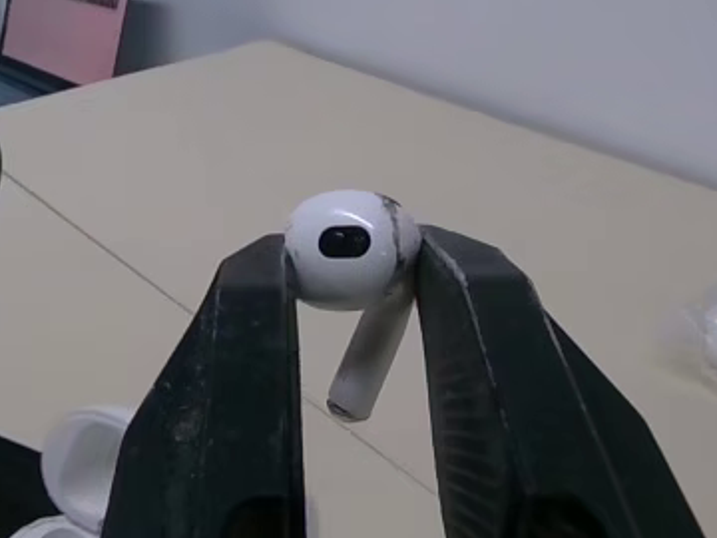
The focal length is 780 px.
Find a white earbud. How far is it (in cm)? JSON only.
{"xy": [343, 238], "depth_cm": 9.6}
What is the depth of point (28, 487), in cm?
15.4
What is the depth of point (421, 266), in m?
0.096
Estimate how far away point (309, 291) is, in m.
0.099
